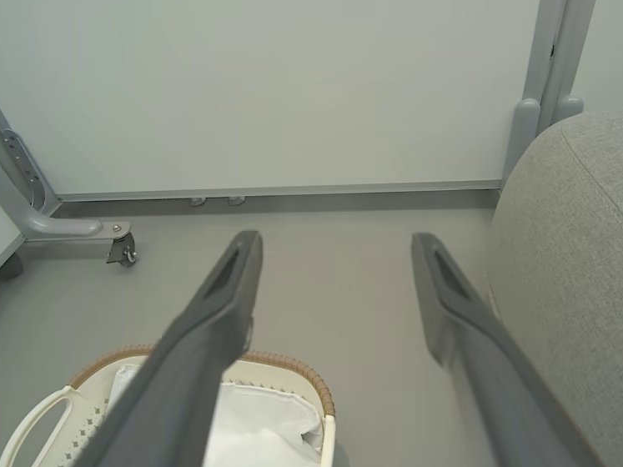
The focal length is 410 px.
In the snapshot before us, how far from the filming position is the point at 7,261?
32.27 inches

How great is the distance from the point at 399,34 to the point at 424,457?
0.584 meters

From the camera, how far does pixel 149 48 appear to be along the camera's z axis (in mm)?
669

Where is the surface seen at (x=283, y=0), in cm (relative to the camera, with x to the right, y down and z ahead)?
(-4.3, -35.3, 59.9)

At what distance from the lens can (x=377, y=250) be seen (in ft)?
2.491

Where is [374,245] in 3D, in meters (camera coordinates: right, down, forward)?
(0.119, 0.023, 0.770)

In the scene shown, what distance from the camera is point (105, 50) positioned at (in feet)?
2.224

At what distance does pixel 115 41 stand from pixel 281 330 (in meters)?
0.550

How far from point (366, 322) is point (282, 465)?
0.249 m

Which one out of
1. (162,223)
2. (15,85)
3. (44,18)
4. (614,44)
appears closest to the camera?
(614,44)

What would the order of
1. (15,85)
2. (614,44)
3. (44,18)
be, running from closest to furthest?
(614,44) < (44,18) < (15,85)

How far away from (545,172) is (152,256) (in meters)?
0.710

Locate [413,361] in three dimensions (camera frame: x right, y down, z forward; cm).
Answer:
(14.4, 18.1, 58.6)

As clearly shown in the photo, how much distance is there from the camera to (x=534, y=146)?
0.436 metres

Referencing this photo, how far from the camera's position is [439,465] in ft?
1.585

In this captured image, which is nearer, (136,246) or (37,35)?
(37,35)

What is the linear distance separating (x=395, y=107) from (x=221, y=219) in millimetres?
435

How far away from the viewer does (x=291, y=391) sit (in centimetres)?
46.0

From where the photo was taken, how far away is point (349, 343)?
2.037 ft

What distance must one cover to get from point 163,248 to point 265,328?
0.317 metres

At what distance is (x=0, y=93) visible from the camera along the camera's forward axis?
0.755 meters

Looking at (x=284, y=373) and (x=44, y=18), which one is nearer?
(x=284, y=373)
